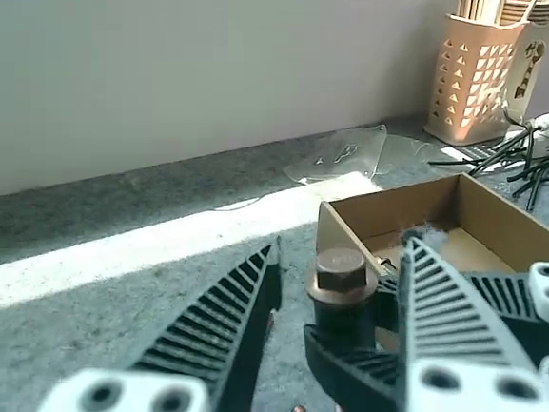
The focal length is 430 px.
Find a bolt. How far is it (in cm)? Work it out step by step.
Position in the image: (341, 266)
Edges: (316, 272), (365, 269)
Size in pixels = √((365 - 316)² + (272 - 269)²) = 49 px
Actual size ≈ 1.5 cm
Distance = focal length · actual size / size in pixels = 430 · 1.5 / 49 = 13.2 cm
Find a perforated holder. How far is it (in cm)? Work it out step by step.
Position in the image: (477, 50)
Edges: (463, 144), (484, 25)
Size in pixels = √((484 - 463)² + (144 - 25)²) = 121 px
Actual size ≈ 15.4 cm
Distance = focal length · actual size / size in pixels = 430 · 15.4 / 121 = 54.7 cm
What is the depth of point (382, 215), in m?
0.39
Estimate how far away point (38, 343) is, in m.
0.28
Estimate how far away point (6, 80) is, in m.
0.38
